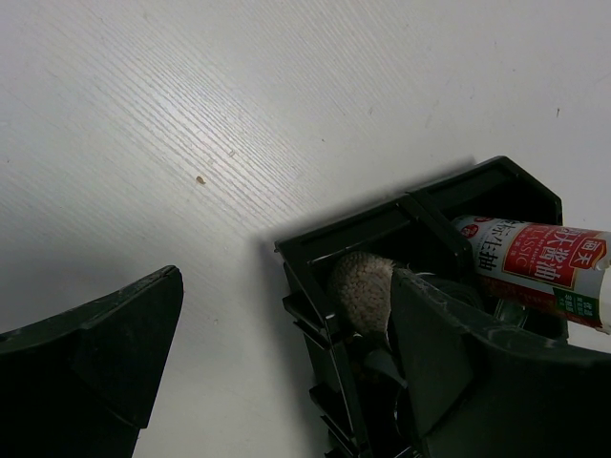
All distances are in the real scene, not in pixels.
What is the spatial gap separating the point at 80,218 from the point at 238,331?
0.446 ft

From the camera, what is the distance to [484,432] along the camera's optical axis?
0.245ft

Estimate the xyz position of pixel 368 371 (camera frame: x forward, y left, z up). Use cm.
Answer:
(28.2, -5.3, -10.5)

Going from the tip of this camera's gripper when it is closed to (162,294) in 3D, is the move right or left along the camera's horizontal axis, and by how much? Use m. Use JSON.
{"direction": "left", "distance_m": 0.041}

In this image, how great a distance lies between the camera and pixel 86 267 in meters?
0.238

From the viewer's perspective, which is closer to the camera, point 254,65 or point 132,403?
point 132,403

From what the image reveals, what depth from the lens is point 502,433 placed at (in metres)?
0.069

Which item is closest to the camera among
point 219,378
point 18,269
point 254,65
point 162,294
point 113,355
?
point 113,355

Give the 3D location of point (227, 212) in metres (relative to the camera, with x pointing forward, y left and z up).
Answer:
(0.272, 0.051, 0.015)

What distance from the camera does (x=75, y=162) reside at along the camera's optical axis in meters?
0.227

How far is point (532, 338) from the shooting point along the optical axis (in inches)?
3.14

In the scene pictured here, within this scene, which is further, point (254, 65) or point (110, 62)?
point (254, 65)

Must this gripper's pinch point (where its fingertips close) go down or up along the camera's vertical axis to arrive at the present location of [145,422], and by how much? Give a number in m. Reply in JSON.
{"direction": "down", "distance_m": 0.043}

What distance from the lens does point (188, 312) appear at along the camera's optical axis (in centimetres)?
27.0

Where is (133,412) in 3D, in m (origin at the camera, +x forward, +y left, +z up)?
(0.107, 0.047, -0.052)

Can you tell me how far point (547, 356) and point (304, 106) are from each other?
0.256 meters

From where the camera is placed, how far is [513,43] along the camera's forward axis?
374mm

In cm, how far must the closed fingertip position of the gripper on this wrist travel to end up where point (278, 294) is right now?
15.4

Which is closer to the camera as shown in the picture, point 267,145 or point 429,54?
point 267,145

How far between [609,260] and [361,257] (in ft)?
0.495

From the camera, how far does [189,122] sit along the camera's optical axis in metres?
0.252

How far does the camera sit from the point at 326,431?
0.341m

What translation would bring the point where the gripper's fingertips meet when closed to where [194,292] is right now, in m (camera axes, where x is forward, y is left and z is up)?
(0.121, 0.070, -0.026)

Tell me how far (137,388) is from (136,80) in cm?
19.7

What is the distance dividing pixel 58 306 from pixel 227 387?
135 millimetres

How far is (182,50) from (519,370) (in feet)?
0.843

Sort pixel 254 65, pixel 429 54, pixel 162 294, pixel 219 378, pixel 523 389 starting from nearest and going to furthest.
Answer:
pixel 523 389 → pixel 162 294 → pixel 254 65 → pixel 219 378 → pixel 429 54
